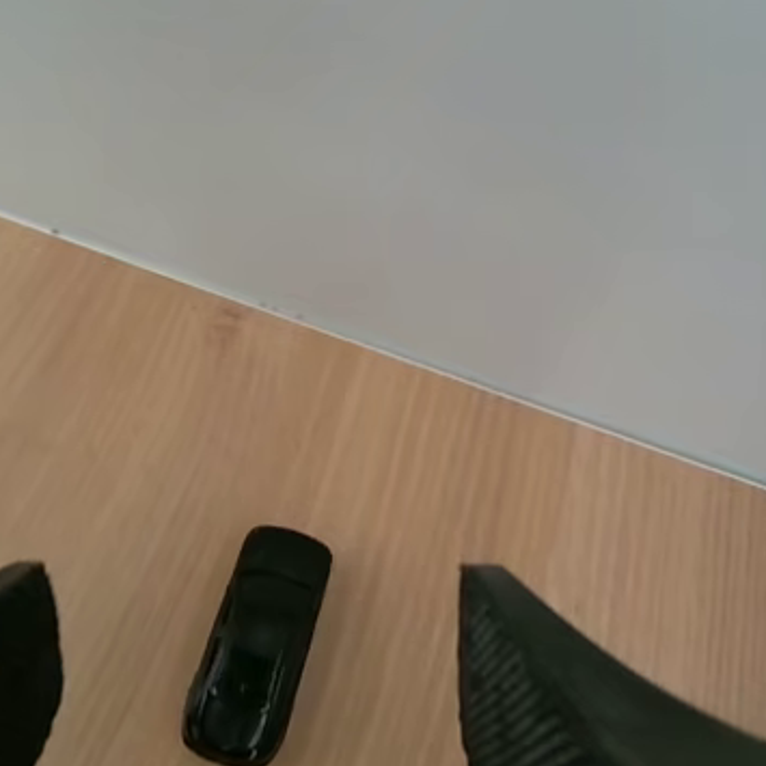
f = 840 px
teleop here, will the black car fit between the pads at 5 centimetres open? yes
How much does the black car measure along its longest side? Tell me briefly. Along its longest axis, the black car measures 6.5 centimetres.
